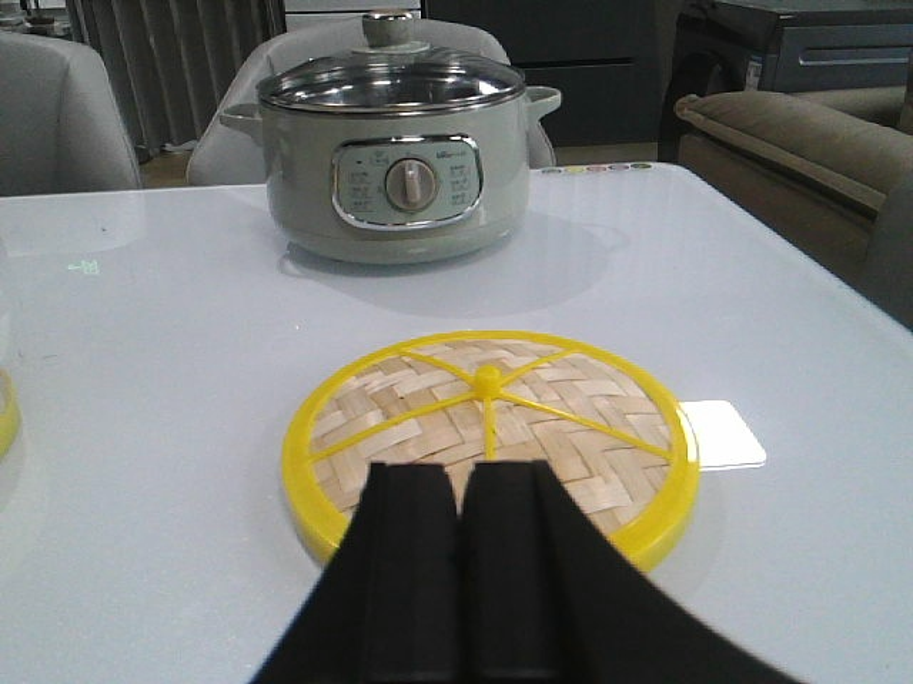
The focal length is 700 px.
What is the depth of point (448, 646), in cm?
7.8
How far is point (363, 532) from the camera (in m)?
0.095
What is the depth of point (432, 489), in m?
0.107
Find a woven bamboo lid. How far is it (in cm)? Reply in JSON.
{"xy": [454, 399], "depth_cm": 37.6}
